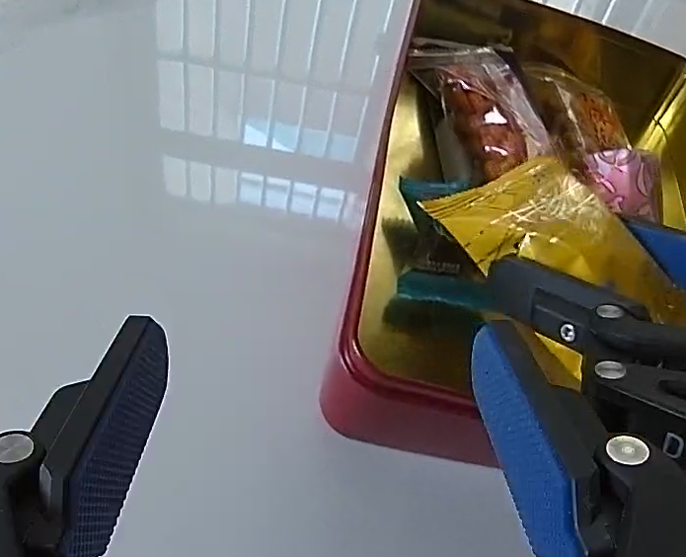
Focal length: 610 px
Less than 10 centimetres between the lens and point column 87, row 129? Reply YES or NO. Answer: NO
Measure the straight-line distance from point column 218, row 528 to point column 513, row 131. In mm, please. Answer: 193 millimetres
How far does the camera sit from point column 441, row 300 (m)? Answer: 0.227 metres
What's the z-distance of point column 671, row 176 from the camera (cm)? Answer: 31.0 centimetres
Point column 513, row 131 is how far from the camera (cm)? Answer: 24.7 centimetres
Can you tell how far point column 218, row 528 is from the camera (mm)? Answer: 181 millimetres
